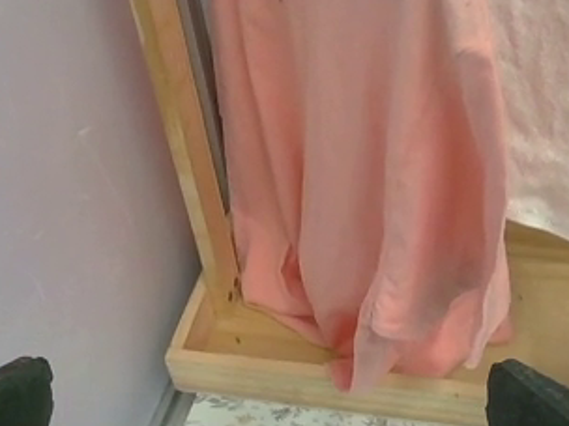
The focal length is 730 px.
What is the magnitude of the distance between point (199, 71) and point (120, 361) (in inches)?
11.56

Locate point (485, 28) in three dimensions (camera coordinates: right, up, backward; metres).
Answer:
(0.093, 0.085, -0.346)

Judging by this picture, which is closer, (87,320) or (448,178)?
(448,178)

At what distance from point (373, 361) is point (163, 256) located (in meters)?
0.270

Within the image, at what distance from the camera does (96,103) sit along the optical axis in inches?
23.27

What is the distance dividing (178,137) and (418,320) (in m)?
0.270

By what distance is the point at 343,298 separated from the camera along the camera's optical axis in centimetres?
62.6

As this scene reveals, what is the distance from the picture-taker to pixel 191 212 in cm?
67.5

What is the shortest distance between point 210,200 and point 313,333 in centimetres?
17.1

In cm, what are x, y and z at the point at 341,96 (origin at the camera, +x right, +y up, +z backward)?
(3.7, 7.5, -48.6)

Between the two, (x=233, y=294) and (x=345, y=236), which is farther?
(x=233, y=294)

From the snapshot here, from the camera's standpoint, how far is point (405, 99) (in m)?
0.395

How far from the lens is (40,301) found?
1.765 feet

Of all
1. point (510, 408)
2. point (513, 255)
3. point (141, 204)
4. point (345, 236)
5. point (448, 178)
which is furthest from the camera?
point (513, 255)

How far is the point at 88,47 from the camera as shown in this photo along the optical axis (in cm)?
57.3

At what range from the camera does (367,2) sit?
0.422 metres

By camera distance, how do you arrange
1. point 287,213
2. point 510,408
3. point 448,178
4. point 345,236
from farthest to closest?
point 287,213 → point 345,236 → point 448,178 → point 510,408

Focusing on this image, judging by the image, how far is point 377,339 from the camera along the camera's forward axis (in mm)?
509

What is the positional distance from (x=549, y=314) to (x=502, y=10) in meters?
0.367

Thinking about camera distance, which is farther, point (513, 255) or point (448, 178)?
point (513, 255)

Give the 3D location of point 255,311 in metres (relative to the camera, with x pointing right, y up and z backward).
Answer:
(-0.031, -0.106, -0.777)

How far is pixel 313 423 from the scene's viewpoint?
0.673 metres

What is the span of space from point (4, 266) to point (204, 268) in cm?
26.2
